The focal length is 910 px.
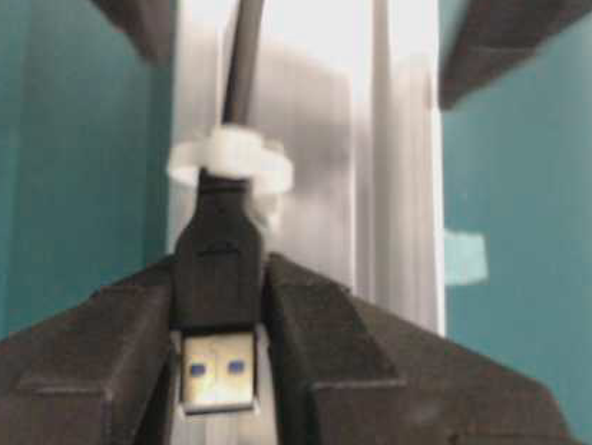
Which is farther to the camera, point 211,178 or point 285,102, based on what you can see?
point 285,102

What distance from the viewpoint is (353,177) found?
0.207 m

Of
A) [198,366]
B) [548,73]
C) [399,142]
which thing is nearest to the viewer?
[198,366]

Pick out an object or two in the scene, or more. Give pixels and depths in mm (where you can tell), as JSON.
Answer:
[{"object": "ring", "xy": [228, 162]}, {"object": "rail", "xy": [404, 111], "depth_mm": 209}]

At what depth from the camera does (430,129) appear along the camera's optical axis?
208mm

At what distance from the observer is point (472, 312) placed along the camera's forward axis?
21.9cm

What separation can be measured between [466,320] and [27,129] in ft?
0.394

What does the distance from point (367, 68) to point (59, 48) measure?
0.273 ft

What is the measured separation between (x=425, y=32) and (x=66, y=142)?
9.3cm

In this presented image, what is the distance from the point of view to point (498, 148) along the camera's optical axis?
229 millimetres

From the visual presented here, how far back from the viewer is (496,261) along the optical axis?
0.222 meters

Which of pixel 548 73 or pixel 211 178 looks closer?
pixel 211 178

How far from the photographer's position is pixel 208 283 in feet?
0.490

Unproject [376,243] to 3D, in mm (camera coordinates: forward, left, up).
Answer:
(203, -18, -5)

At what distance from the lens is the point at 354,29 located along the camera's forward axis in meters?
0.218

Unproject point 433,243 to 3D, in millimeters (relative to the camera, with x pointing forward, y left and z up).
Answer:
(201, -30, -5)

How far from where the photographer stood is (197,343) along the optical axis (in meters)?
0.147

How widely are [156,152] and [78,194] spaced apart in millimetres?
22
